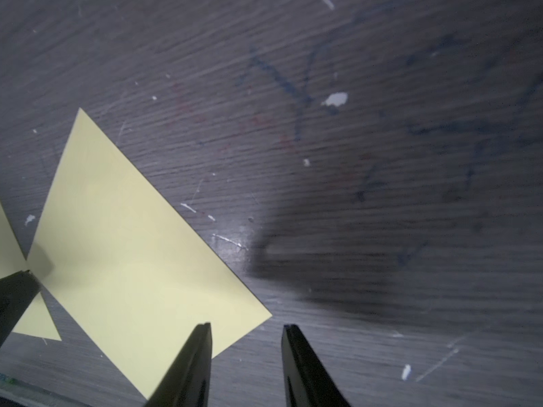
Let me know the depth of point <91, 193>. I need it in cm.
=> 13 centimetres.
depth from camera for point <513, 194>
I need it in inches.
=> 3 inches.
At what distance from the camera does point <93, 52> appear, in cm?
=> 10 centimetres.
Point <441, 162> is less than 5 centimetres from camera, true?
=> No.
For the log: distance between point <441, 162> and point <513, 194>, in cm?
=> 2 centimetres.
